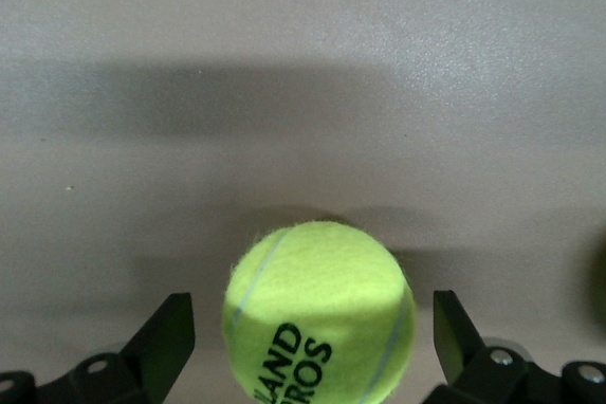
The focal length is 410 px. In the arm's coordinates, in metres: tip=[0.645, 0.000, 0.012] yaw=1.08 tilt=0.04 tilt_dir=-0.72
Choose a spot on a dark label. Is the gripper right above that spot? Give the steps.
Dark label: at (292, 366)
Going straight down, the gripper lands at: (314, 300)
Gap right in the picture ≈ -0.003 m
Gap up in the picture ≈ 0.004 m
Picture right, in the arm's axes = (cos(yaw), sin(yaw)) = (cos(1.08), sin(1.08)) = (0.471, 0.882)
Picture up, in the arm's axes = (-sin(yaw), cos(yaw)) = (-0.882, 0.471)
Move = gap right × picture right + gap up × picture up = -0.003 × (0.471, 0.882) + 0.004 × (-0.882, 0.471) = (-0.005, -0.001) m
New position = tip + move = (0.645, 0.000) + (-0.005, -0.001) = (0.640, -0.001) m
Distance to move = √((-0.005)² + (-0.001)²) = 0.005 m
Lined up (within 0.02 m)? 0.005 < 0.02, so yes
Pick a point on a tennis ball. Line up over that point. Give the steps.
Tennis ball: at (320, 311)
Going straight down, the gripper lands at: (314, 300)
Gap right in the picture ≈ 0.005 m
Gap up in the picture ≈ 0.020 m (measured parallel to the ground, though from here the point appears below the landing spot)
Picture right, in the arm's axes = (cos(yaw), sin(yaw)) = (cos(1.08), sin(1.08)) = (0.471, 0.882)
Picture up, in the arm's axes = (-sin(yaw), cos(yaw)) = (-0.882, 0.471)
Move = gap right × picture right + gap up × picture up = 0.005 × (0.471, 0.882) + 0.020 × (-0.882, 0.471) = (-0.015, 0.014) m
New position = tip + move = (0.645, 0.000) + (-0.015, 0.014) = (0.630, 0.014) m
Distance to move = √((-0.015)² + 0.014²) = 0.021 m
Lined up to begin with (within 0.02 m)? 0.021 ≥ 0.02, so no
